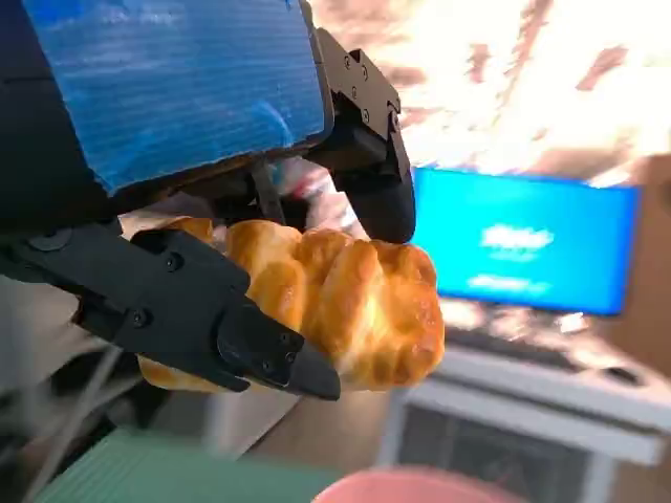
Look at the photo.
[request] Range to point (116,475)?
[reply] 39.1 cm or so.
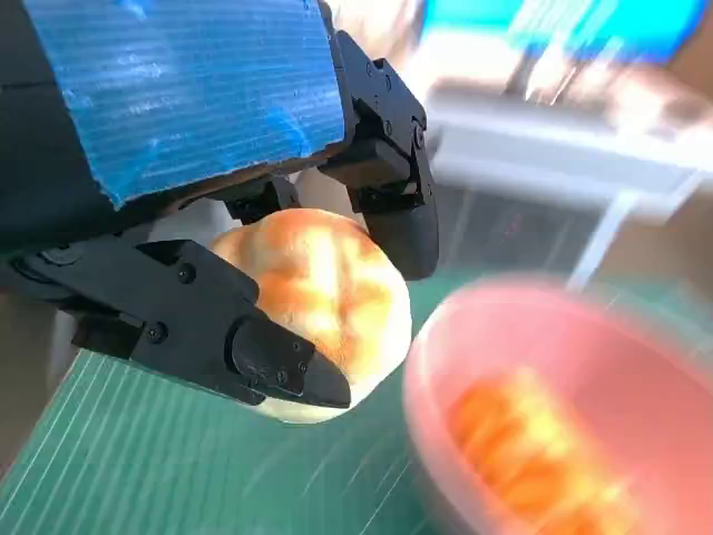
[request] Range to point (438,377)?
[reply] 29.0 cm or so.
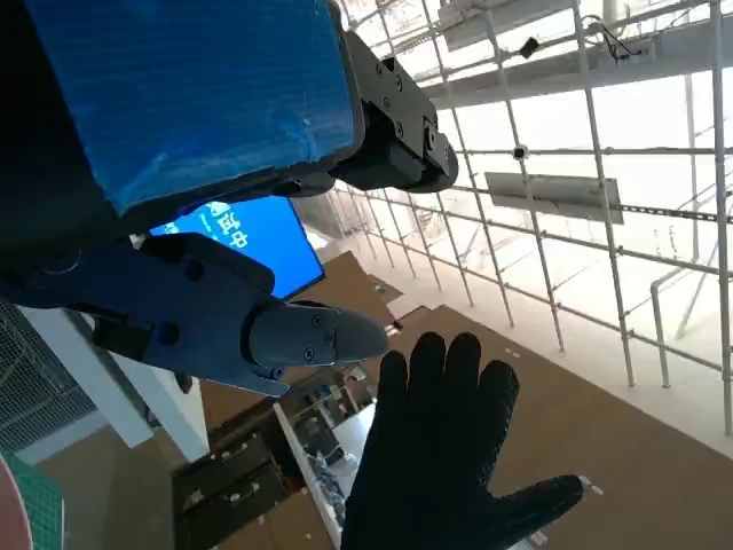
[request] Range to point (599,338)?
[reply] 327.9 cm or so.
